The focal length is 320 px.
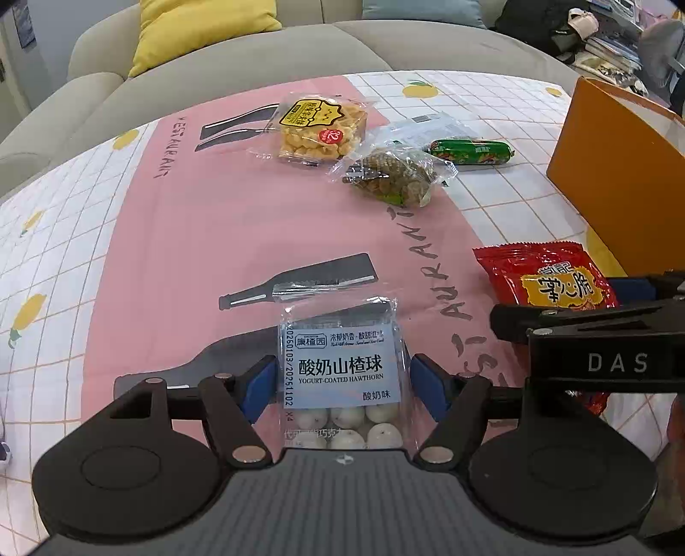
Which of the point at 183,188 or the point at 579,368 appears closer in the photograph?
the point at 579,368

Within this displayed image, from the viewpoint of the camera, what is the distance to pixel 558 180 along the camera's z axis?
24.4cm

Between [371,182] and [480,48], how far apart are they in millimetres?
669

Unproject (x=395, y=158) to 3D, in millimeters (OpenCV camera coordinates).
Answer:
(38, -93, 217)

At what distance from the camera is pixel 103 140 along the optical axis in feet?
1.25

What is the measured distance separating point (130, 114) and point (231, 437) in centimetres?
61.9

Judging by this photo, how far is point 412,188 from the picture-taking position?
0.21 m

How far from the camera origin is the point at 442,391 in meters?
0.10

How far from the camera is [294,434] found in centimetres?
12.4

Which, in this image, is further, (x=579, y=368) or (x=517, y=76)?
(x=517, y=76)

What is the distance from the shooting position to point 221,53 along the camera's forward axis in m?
0.54

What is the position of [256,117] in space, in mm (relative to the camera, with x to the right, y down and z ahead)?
(-104, -201, 334)

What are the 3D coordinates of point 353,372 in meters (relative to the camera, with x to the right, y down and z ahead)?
(0.004, 0.037, 0.133)

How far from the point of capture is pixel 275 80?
42.9cm

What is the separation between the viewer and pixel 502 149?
9.93 inches

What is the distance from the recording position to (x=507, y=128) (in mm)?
315

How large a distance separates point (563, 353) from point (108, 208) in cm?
37.0

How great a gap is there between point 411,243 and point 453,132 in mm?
159

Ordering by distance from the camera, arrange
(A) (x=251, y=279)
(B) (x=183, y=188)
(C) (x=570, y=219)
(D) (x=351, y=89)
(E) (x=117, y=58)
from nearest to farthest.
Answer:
(A) (x=251, y=279), (C) (x=570, y=219), (B) (x=183, y=188), (D) (x=351, y=89), (E) (x=117, y=58)

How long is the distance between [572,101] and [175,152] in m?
0.41

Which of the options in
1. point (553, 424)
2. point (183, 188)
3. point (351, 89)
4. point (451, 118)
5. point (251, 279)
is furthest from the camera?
point (351, 89)

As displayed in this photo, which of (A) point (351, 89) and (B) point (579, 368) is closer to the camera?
(B) point (579, 368)

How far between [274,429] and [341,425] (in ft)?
0.11
